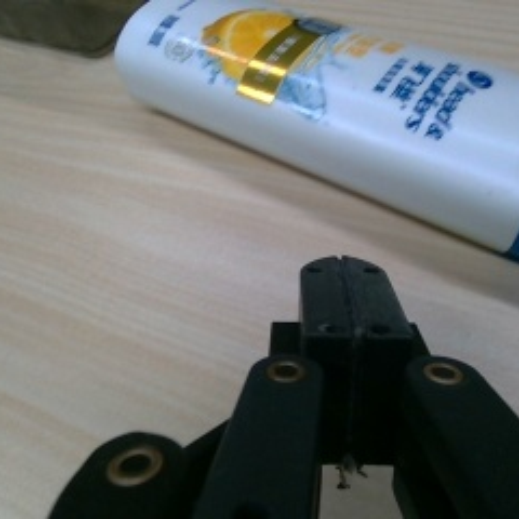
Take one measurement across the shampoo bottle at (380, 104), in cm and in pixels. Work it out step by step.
True span ≈ 4.8 cm
Opposite edges: (347, 186), (405, 44)
Apparent span = √((405 - 347)² + (186 - 44)²) = 153 px
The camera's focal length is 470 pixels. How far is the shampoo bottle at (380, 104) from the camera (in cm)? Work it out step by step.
Distance from the camera = focal length × true span / apparent span = 470 × 4.8 / 153 = 14.7 cm
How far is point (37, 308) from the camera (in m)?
0.151
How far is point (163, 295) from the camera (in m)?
0.148
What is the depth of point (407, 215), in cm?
15.4
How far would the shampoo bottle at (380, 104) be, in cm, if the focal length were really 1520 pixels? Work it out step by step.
Distance from the camera = focal length × true span / apparent span = 1520 × 4.8 / 153 = 47.7 cm
